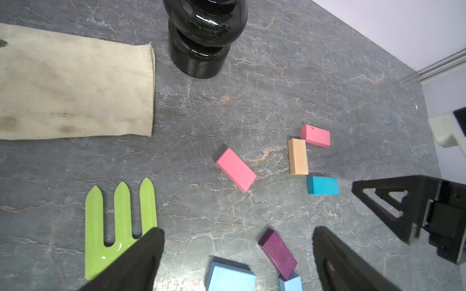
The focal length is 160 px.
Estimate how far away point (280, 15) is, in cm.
37.9
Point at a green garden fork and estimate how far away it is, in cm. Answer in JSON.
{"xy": [101, 255], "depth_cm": 17.5}
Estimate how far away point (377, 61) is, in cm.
49.9
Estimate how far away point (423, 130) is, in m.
0.507
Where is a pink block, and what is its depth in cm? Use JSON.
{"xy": [230, 164], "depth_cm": 23.9}
